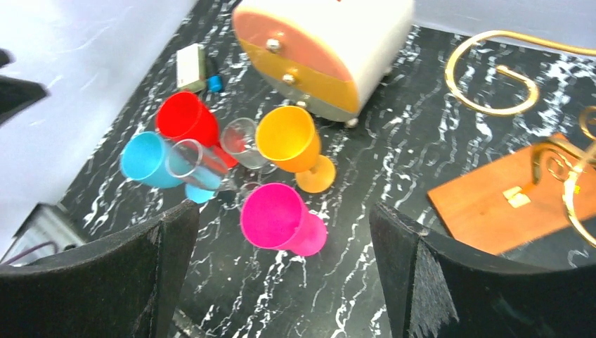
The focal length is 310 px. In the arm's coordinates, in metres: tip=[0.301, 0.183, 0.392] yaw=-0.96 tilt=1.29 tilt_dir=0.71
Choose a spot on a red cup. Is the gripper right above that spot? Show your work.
Red cup: at (185, 119)
Going straight down, the gripper lands at: (365, 272)
Offset right in the picture ≈ -0.276 m
Offset up in the picture ≈ 0.256 m
Picture right, in the arm's axes = (cos(yaw), sin(yaw)) = (cos(-0.96), sin(-0.96)) = (0.574, -0.819)
Picture up, in the arm's axes = (-sin(yaw), cos(yaw)) = (0.819, 0.574)
Move = offset right × picture right + offset up × picture up = -0.276 × (0.574, -0.819) + 0.256 × (0.819, 0.574) = (0.051, 0.373) m
Target = tip + move = (0.301, 0.183) + (0.051, 0.373) = (0.352, 0.556) m
Length of the move = √(0.051² + 0.373²) = 0.376 m
Lined up (within 0.02 m)? 0.376 ≥ 0.02, so no
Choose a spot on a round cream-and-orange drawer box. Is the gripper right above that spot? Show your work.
Round cream-and-orange drawer box: at (321, 45)
Going straight down, the gripper lands at: (365, 272)
Offset right in the picture ≈ -0.005 m
Offset up in the picture ≈ 0.244 m
Picture right, in the arm's axes = (cos(yaw), sin(yaw)) = (cos(-0.96), sin(-0.96)) = (0.574, -0.819)
Picture up, in the arm's axes = (-sin(yaw), cos(yaw)) = (0.819, 0.574)
Move = offset right × picture right + offset up × picture up = -0.005 × (0.574, -0.819) + 0.244 × (0.819, 0.574) = (0.197, 0.144) m
Target = tip + move = (0.301, 0.183) + (0.197, 0.144) = (0.498, 0.327) m
Length of the move = √(0.197² + 0.144²) = 0.244 m
Lined up (within 0.02 m)? 0.244 ≥ 0.02, so no
